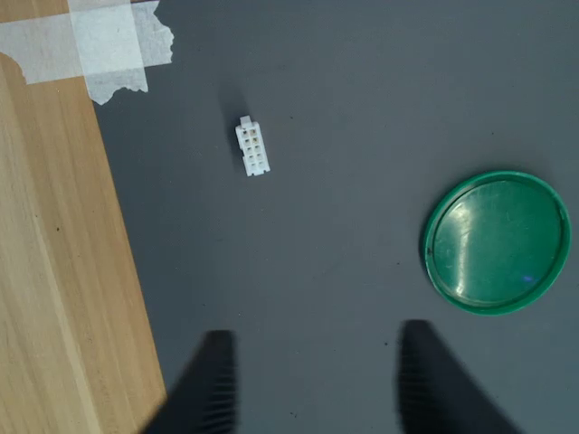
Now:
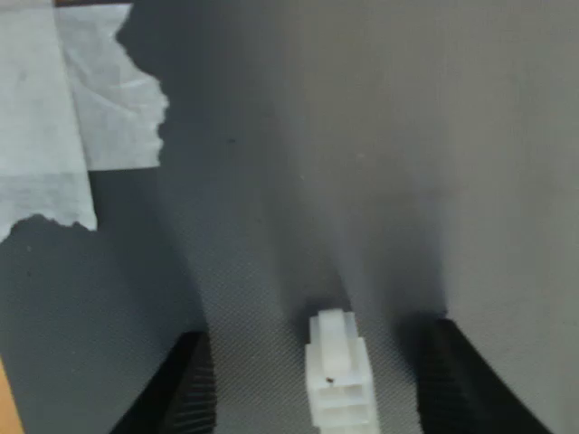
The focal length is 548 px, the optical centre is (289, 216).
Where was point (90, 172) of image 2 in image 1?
[144, 67]
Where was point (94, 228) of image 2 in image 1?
[147, 91]
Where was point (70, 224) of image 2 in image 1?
[137, 90]
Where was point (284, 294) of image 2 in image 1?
[226, 115]
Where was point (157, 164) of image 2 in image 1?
[171, 61]
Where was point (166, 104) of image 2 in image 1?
[173, 37]
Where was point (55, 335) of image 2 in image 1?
[131, 142]
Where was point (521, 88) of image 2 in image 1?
[304, 23]
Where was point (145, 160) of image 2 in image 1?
[166, 60]
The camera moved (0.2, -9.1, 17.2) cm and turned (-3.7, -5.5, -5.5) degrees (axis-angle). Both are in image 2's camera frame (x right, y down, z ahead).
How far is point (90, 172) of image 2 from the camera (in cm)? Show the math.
Same point in image 1: (144, 67)
Lens distortion: small
Without the rotation = (144, 67) rotated by (3.7, 5.5, 5.5) degrees = (213, 21)
Shift in y = 21 − 172 = -151 px
Pixels from centre = 21 − 216 = -195 px
Depth = (focal length × move down − pixels from centre × move ahead) ÷ shift = (548 × (-9.1) − (-195) × 17.2) ÷ (-151) = (-4986.8 − (-3354)) ÷ (-151) = -1632.8 ÷ (-151) = 10.8 cm
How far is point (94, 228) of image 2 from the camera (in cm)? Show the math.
Same point in image 1: (147, 91)
Lens distortion: small
Without the rotation = (147, 91) rotated by (3.7, 5.5, 5.5) degrees = (214, 45)
Shift in y = 45 − 228 = -183 px
Pixels from centre = 45 − 216 = -171 px
Depth = (focal length × move down − pixels from centre × move ahead) ÷ shift = (548 × (-9.1) − (-171) × 17.2) ÷ (-183) = (-4986.8 − (-2941.2)) ÷ (-183) = -2045.6 ÷ (-183) = 11.2 cm
